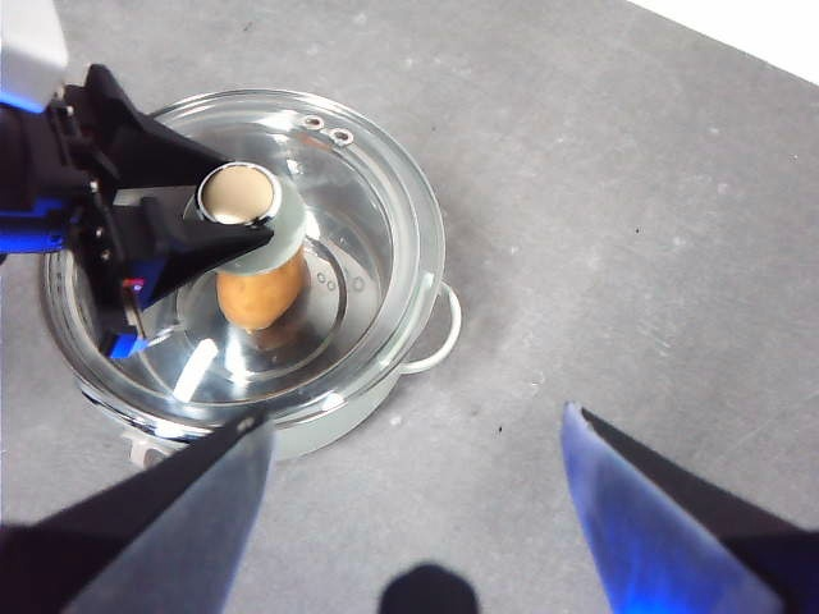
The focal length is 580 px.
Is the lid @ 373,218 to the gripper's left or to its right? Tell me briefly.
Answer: Left!
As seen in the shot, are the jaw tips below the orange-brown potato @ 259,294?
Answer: Yes.
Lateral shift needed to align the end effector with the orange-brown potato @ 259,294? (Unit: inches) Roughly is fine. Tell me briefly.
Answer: Close to 4 inches left.
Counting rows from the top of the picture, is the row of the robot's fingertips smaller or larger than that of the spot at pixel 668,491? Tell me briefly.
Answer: The row number is smaller for the robot's fingertips.
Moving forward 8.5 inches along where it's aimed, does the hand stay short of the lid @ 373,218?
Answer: Yes.
